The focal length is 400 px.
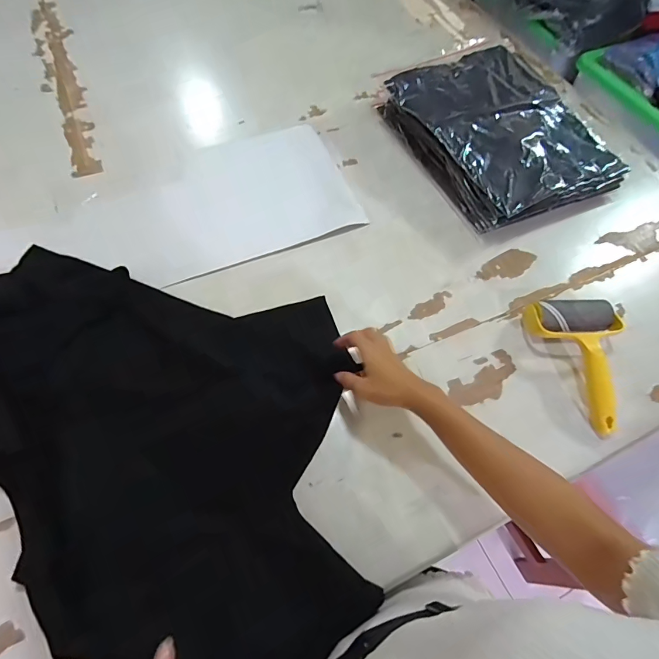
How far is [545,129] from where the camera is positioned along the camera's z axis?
686mm

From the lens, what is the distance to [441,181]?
681 mm

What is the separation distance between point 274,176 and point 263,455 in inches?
18.24

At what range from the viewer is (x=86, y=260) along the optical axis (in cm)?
56.6

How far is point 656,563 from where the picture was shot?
255 millimetres

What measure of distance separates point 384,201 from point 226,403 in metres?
0.42

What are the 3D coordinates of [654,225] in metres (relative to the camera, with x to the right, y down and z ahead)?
(0.542, -0.173, 0.666)

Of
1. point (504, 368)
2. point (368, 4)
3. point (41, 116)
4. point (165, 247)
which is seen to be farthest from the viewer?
point (368, 4)

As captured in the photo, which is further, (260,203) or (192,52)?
(192,52)

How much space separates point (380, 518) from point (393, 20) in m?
1.09

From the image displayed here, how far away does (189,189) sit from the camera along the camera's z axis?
66.9cm

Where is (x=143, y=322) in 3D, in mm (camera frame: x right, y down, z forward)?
(-238, -9, 513)

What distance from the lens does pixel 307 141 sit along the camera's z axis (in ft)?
2.36

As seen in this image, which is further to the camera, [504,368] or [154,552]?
[504,368]

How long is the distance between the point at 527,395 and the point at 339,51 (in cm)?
84.5

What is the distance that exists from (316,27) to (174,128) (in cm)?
47.5

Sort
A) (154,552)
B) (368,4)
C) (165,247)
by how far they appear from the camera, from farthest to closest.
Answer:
(368,4)
(165,247)
(154,552)

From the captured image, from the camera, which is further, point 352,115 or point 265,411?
point 352,115

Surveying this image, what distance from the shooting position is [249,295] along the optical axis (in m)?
0.58

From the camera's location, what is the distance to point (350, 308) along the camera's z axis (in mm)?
554

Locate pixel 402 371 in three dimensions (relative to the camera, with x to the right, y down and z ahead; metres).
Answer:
(0.081, 0.046, 0.444)

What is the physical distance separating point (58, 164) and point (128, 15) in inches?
21.39

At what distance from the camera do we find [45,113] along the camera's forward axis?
0.74m
